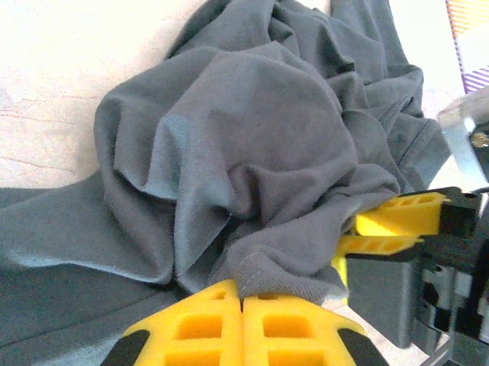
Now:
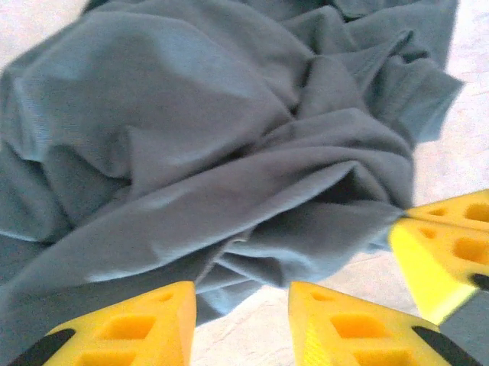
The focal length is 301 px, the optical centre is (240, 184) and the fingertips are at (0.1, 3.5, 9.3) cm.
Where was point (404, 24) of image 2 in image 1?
[397, 92]
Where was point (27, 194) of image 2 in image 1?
[139, 229]
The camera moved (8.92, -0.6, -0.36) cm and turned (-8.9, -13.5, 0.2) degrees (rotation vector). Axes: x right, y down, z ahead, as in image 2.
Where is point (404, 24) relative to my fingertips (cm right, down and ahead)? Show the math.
Same point in image 1: (397, 92)
Lens distortion: small
With the camera's turn undone = (397, 92) rotated by (8.9, 13.5, -0.2) degrees = (518, 14)
Parallax in x = 518 - 404 = 114 px
Pixels from centre = 518 - 240 = 278 px
Depth = (focal length * move right - pixels from centre * move ahead) / parallax = (301 * 8.92 - 278 * (-0.36)) / 114 = (2684.92 - (-100.08)) / 114 = 2785 / 114 = 24.4 cm
Right of the camera ≈ 13.5 cm
Down from the camera ≈ -13.1 cm
Offset = (right, down, depth) - fingertips = (13.5, -13.1, 24.4) - (0.1, 3.5, 9.3) = (13.4, -16.6, 15.1) cm
Would closing now pinch that exact spot? no
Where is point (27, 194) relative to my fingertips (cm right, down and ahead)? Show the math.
Same point in image 1: (139, 229)
Lens distortion: small
With the camera's turn undone = (139, 229) rotated by (8.9, 13.5, -0.2) degrees = (214, 181)
Parallax in x = 214 - 27 = 187 px
Pixels from centre = 214 - 240 = -26 px
Depth = (focal length * move right - pixels from centre * move ahead) / parallax = (301 * 8.92 - (-26) * (-0.36)) / 187 = (2684.92 - 9.36) / 187 = 2675.56 / 187 = 14.3 cm
Right of the camera = (x - centre x) * depth / focal length = (27 - 240) * 14.3 / 301 = -10.1 cm
Down from the camera = (y - centre y) * depth / focal length = (194 - 184) * 14.3 / 301 = 0.5 cm
Offset = (right, down, depth) - fingertips = (-10.1, 0.5, 14.3) - (0.1, 3.5, 9.3) = (-10.2, -3.0, 5.0) cm
Would closing now pinch that exact spot? no
